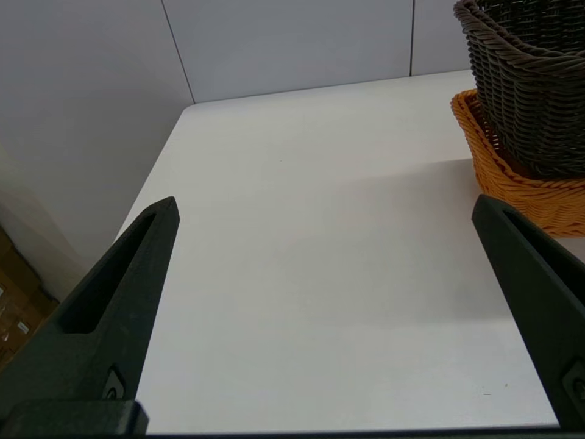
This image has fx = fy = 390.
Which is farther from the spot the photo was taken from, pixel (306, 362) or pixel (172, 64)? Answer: pixel (172, 64)
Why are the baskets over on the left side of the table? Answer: They're actually on the right side.
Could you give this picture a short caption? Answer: Stacked woven baskets on a white table
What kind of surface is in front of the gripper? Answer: A plain white tabletop
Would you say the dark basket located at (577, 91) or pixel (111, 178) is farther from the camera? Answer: pixel (111, 178)
